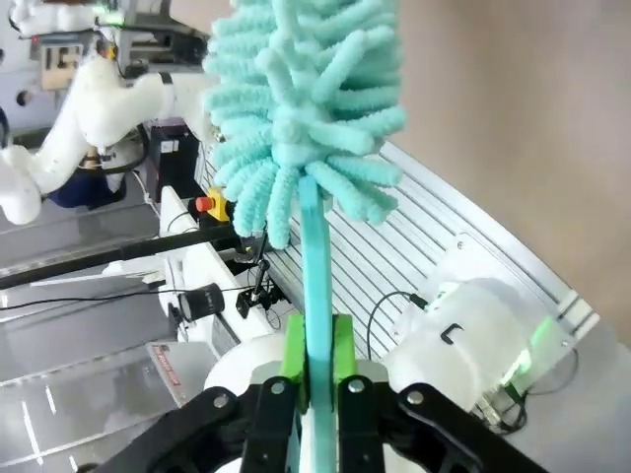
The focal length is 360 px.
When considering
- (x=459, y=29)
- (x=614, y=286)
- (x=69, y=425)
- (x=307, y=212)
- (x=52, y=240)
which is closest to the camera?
(x=307, y=212)

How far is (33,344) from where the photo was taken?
258.7 centimetres

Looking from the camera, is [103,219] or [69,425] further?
[103,219]

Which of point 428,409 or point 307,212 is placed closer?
point 428,409

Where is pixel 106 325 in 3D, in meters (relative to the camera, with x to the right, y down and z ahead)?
(-2.088, 0.817, 3.085)

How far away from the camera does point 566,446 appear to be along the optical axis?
24.99 inches

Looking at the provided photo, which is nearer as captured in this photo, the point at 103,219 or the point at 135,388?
the point at 135,388

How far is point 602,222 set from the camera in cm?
24.2

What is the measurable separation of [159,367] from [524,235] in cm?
90.8

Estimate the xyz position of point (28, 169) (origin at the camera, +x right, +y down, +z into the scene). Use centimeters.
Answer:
(-72.9, -18.7, 68.1)

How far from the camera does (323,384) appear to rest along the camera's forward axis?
12.2cm

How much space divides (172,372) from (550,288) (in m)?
0.901

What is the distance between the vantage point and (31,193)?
68.8cm

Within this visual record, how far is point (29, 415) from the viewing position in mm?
2268

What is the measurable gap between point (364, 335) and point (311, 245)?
2.003 feet

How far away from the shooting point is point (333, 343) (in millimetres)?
123

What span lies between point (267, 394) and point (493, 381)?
0.366m

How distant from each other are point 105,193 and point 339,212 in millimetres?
2714

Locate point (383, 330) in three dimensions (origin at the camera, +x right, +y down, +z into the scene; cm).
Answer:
(12.6, 16.4, 65.3)

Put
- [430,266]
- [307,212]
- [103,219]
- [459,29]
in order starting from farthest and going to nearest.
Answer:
[103,219] > [430,266] > [459,29] > [307,212]

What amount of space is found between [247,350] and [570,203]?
30.6cm

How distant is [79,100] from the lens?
24.85 inches

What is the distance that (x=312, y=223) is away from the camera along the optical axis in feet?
0.387
